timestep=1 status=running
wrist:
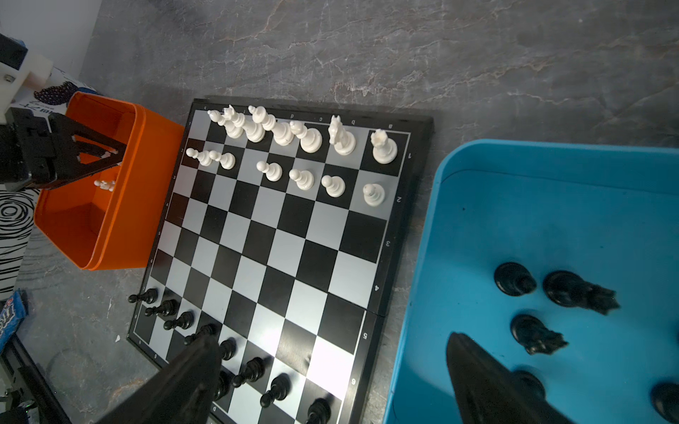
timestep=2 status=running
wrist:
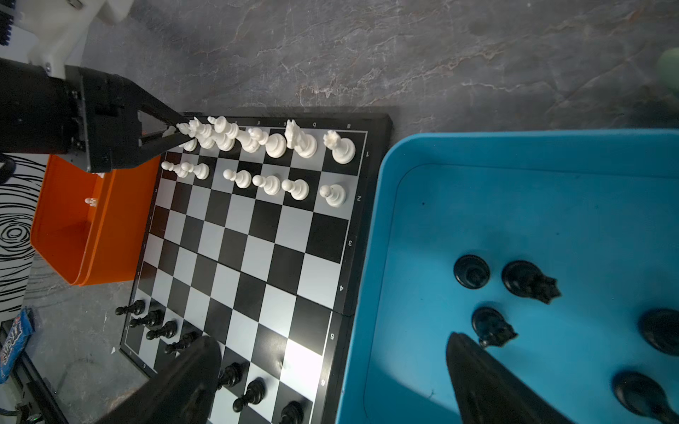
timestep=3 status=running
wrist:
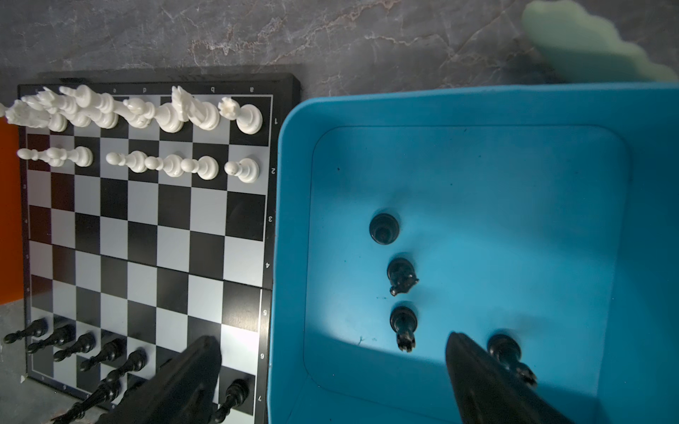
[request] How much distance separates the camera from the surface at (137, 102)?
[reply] roughly 15.0 centimeters
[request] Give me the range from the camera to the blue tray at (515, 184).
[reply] roughly 14.2 centimeters
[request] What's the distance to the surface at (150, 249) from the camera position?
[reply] roughly 19.5 centimeters
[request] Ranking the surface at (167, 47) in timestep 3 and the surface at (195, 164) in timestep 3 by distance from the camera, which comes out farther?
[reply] the surface at (167, 47) in timestep 3
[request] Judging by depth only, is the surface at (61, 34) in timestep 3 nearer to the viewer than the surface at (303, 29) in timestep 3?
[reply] nope
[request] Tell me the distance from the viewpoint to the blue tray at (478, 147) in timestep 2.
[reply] roughly 12.1 centimeters
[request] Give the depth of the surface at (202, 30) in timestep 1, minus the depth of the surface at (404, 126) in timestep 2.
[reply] 14.4 centimeters
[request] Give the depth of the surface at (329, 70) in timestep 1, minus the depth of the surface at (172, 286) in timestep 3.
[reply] 4.3 centimeters
